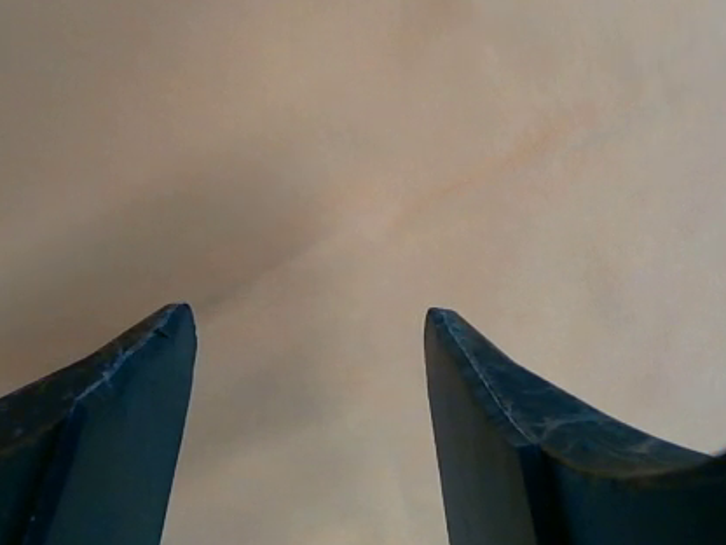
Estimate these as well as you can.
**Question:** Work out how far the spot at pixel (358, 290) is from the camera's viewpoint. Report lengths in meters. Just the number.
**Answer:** 0.202

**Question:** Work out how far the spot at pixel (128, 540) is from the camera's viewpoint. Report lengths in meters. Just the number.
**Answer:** 0.106

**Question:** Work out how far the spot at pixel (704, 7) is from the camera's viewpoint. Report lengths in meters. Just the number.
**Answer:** 0.189

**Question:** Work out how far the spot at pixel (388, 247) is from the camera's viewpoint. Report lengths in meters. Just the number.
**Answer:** 0.198

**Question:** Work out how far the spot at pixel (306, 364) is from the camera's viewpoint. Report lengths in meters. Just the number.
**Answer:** 0.209

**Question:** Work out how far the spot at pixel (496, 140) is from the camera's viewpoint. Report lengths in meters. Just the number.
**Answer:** 0.191

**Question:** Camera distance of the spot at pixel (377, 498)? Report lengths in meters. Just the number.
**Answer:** 0.248

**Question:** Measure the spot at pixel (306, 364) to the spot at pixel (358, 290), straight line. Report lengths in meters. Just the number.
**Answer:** 0.029

